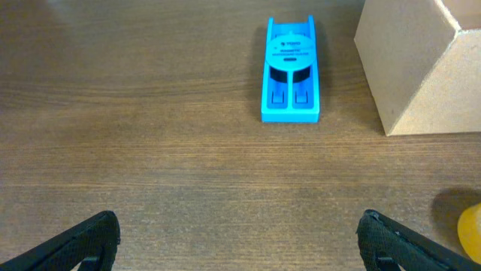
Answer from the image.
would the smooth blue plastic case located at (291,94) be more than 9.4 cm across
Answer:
No.
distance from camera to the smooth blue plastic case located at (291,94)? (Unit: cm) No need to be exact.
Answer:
23 cm.
